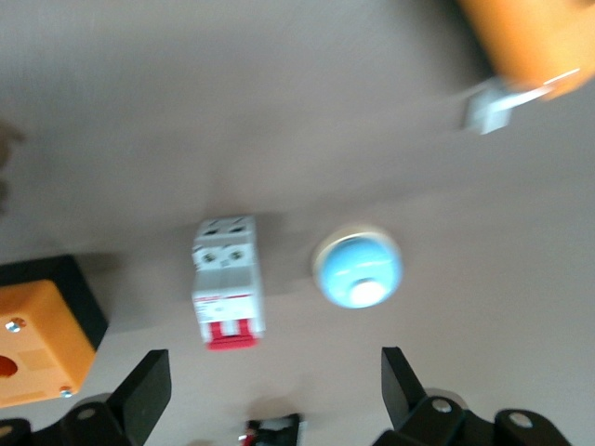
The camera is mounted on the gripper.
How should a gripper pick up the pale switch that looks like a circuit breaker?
Grip it gently by its long sides and avoid pushing the lever.
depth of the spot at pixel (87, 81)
210 millimetres.
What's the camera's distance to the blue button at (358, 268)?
254 millimetres.
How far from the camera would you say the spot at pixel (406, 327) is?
339 millimetres.
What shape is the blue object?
Round and domed
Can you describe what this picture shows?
A plain grey surface seen from above holds a blue domed button, a pale switch that looks like a circuit breaker, and partly visible orange objects, with black gripper fingers at the bottom edge.
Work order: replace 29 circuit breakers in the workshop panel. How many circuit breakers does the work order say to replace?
The work order says to replace 29 circuit breakers.
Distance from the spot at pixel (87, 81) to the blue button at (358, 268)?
208 millimetres.
